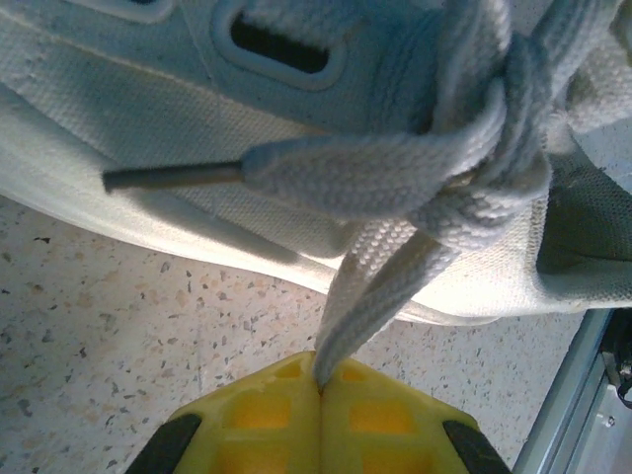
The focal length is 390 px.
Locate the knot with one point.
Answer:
(474,168)

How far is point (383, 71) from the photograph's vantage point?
6.7cm

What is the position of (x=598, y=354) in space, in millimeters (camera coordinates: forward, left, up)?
(347, -258, -107)

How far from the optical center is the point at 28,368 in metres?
0.10

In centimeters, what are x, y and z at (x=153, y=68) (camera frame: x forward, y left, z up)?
(6.6, 2.8, 2.9)

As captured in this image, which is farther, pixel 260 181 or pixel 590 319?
pixel 590 319

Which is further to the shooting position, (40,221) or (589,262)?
(589,262)

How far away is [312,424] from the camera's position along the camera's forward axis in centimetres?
6.1

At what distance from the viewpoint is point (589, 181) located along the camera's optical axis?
0.393 ft

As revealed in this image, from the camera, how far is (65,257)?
3.98 inches

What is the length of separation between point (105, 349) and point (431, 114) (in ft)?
0.34

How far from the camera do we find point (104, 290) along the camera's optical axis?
0.351ft

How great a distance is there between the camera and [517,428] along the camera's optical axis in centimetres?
25.8

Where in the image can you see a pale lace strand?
(380, 286)

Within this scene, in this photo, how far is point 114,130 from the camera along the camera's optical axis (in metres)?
0.07

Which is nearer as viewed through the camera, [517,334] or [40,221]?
[40,221]

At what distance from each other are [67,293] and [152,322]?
0.02 meters

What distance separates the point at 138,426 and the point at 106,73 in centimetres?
9.9

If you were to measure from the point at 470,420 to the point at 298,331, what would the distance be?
3.53 inches
